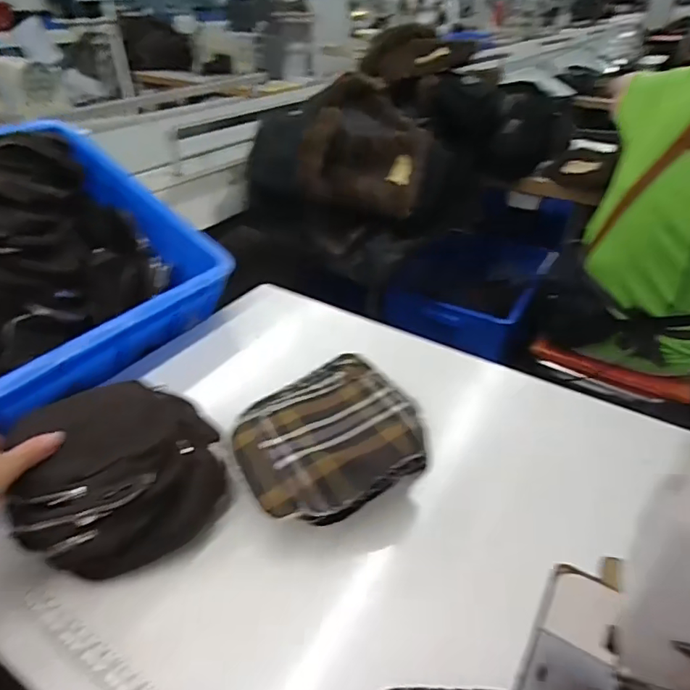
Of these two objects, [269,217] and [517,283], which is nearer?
[269,217]

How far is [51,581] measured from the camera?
39.8 cm

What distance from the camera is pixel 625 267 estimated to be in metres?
0.97

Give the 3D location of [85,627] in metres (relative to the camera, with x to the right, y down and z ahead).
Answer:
(-0.192, 0.209, 0.382)

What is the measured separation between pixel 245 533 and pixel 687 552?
1.111 ft

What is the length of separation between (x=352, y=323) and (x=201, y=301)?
207mm

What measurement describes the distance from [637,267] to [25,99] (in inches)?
68.79

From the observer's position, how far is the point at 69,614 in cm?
38.7

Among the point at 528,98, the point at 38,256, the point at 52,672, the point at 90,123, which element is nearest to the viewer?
the point at 52,672

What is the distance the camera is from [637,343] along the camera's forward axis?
3.272 ft

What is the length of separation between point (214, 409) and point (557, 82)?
2.44 metres

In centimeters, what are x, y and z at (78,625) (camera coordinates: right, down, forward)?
(-19.7, 20.8, 38.2)

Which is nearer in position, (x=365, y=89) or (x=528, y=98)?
(x=365, y=89)

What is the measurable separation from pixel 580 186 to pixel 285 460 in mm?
1035

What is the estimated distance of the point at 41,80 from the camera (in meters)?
1.52

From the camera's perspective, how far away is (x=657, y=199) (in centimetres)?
90.5

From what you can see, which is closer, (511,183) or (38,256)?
(38,256)

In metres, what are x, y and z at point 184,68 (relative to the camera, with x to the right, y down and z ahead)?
(-0.789, -1.359, 2.534)

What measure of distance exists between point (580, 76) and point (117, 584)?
257.4cm

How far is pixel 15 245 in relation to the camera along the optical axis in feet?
1.96

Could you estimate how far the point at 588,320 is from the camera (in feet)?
3.39

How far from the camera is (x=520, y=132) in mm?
1290

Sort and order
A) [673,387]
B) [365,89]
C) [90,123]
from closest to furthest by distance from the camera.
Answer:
[673,387], [365,89], [90,123]
